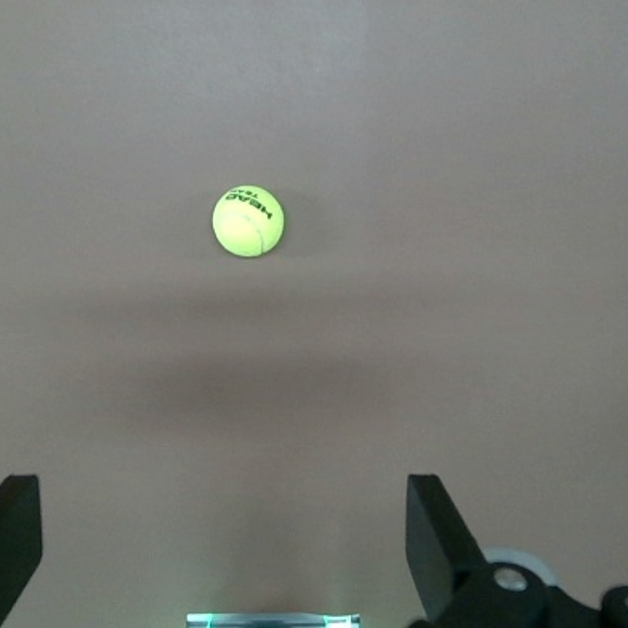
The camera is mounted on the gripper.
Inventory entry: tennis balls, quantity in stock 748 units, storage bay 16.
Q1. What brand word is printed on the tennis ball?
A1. HEAD

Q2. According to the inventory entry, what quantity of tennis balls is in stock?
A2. 748 units

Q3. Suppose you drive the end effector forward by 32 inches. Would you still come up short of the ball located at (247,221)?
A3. No.

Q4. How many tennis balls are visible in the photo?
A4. One

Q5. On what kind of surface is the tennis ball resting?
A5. A plain greyish-brown surface

